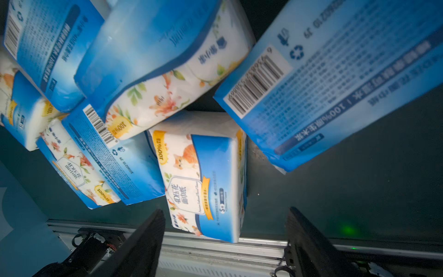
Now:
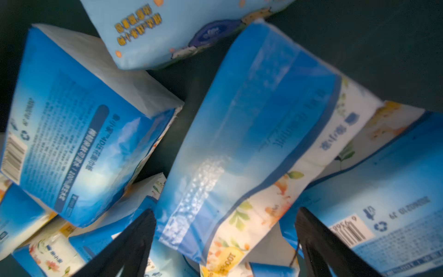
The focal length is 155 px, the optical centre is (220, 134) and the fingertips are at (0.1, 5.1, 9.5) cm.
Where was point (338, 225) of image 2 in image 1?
[253, 67]
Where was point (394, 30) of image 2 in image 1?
out of view
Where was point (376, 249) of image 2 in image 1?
[298, 88]
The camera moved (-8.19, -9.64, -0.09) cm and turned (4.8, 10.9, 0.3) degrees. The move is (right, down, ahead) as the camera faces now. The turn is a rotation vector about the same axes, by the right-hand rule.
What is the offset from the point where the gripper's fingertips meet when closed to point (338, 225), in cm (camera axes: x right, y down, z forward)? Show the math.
Same point in image 1: (253, 67)
Lens distortion: small
Without the rotation = (253, 67) rotated by (-4.8, -10.9, -0.3) degrees = (222, 83)
Shift in y = 83 - 225 = -142 px
Pixels from centre = 83 - 134 = -51 px
Depth = (focal length · move down - pixels from centre · move ahead) / shift = (155 · (-9.64) - (-51) · (-0.09)) / (-142) = (-1494.2 - 4.59) / (-142) = -1498.79 / (-142) = 10.6 cm
Right of the camera ≈ 8.1 cm
Down from the camera ≈ 5.8 cm
From the fingertips = (right, down, depth) - fingertips = (8.1, 5.8, 10.6) - (0.1, 5.1, 9.5) = (8.0, 0.7, 1.1) cm
Between the fingers? no
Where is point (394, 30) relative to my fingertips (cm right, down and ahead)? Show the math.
Same point in image 1: out of view, so can't triangulate
Depth ≈ 12.6 cm
Right of the camera ≈ 14.2 cm
Down from the camera ≈ -7.9 cm
From the fingertips = (right, down, depth) - fingertips = (14.2, -7.9, 12.6) - (0.1, 5.1, 9.5) = (14.1, -13.0, 3.1) cm
Between the fingers? no
